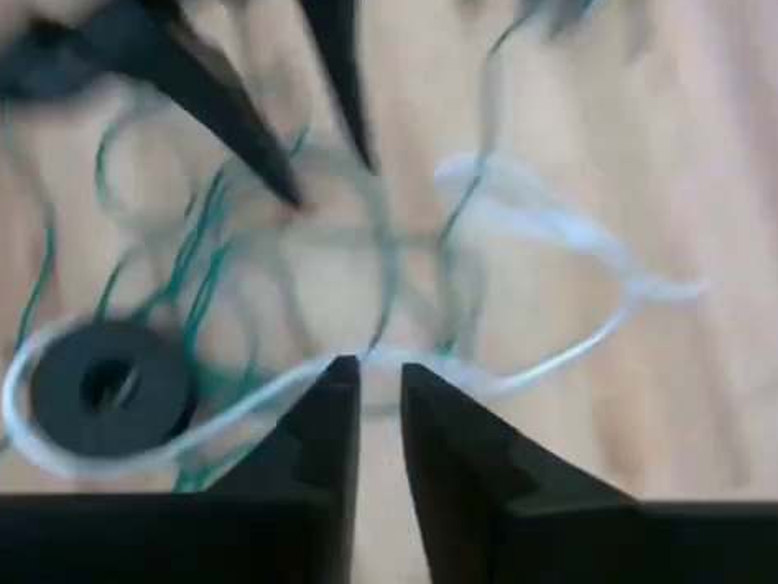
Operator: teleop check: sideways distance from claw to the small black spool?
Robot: Maybe 11.0 cm left.
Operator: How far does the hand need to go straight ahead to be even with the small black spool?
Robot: About 11.3 cm, forward only.
